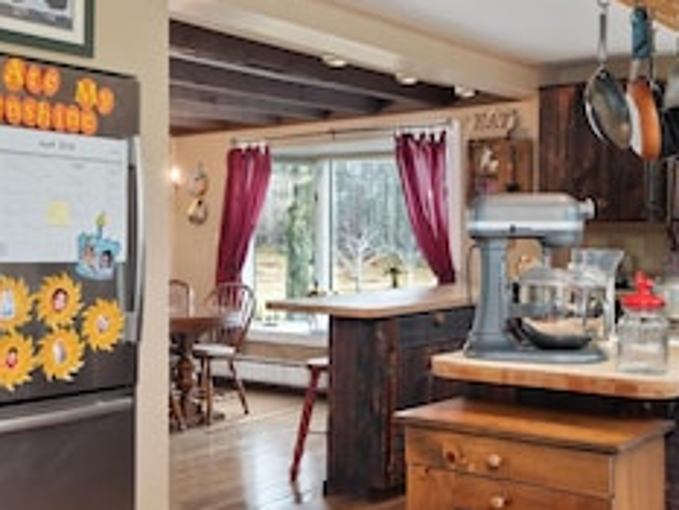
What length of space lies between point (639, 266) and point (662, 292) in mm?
2652

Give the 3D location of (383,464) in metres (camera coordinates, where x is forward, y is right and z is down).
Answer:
(4.57, 0.21, 0.99)

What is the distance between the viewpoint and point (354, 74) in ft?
19.6

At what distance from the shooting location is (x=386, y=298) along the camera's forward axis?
4994mm

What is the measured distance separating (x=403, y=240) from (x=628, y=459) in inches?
214

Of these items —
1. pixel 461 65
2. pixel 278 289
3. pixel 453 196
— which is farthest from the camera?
pixel 278 289

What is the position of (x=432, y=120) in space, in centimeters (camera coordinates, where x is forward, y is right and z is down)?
(693, 69, -99)

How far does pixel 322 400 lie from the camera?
7.13m

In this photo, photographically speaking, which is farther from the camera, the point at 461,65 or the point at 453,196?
the point at 453,196

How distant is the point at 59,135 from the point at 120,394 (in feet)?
3.04

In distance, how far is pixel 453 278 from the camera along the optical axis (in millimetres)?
6926

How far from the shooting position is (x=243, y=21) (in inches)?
156

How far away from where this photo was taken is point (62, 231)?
3.13m

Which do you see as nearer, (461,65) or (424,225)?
(461,65)

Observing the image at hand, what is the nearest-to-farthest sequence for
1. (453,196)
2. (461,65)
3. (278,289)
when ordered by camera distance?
(461,65)
(453,196)
(278,289)

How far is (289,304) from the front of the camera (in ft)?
15.5

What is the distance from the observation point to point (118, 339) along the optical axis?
3340mm

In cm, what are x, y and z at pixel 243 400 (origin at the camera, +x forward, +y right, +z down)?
(697, -69, 105)

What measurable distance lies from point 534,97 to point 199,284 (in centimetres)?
355

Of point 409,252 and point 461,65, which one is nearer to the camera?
point 461,65

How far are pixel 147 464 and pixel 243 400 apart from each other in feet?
11.5

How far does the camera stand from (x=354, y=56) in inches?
185

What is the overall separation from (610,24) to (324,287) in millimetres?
3701
